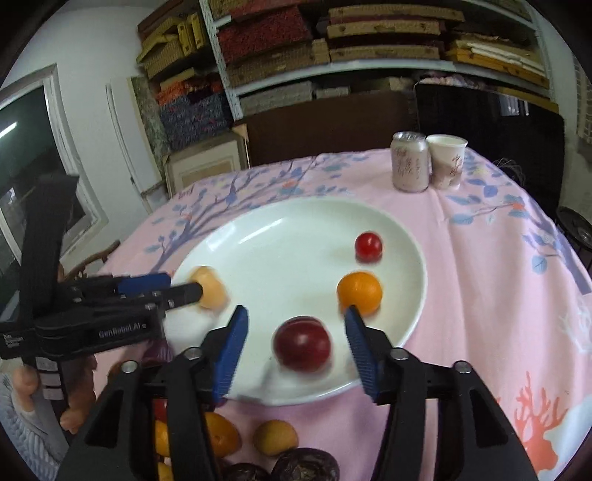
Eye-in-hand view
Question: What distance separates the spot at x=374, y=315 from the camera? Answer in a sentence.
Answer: In this image, the depth of the spot at x=374, y=315 is roughly 175mm.

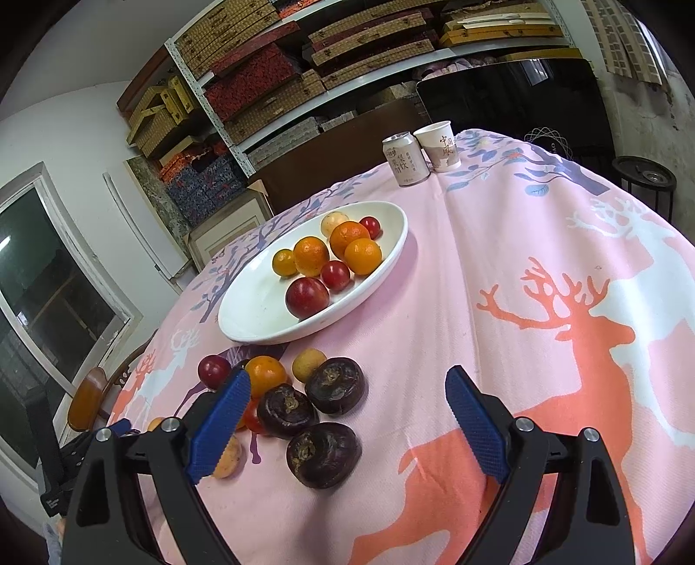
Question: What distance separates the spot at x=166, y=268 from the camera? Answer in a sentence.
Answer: In this image, the depth of the spot at x=166, y=268 is roughly 1312mm.

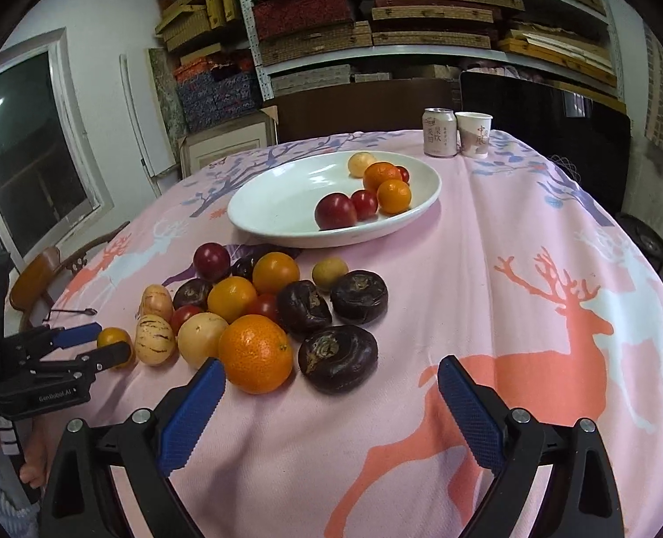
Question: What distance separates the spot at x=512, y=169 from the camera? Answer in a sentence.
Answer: In this image, the depth of the spot at x=512, y=169 is roughly 353mm.

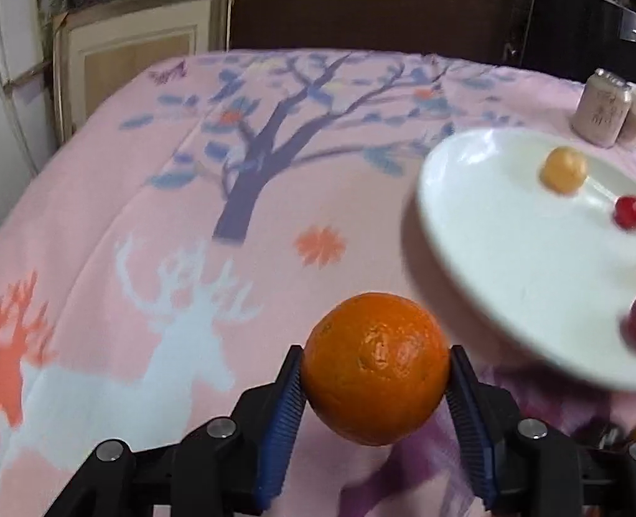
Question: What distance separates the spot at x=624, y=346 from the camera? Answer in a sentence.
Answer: In this image, the depth of the spot at x=624, y=346 is roughly 174mm.

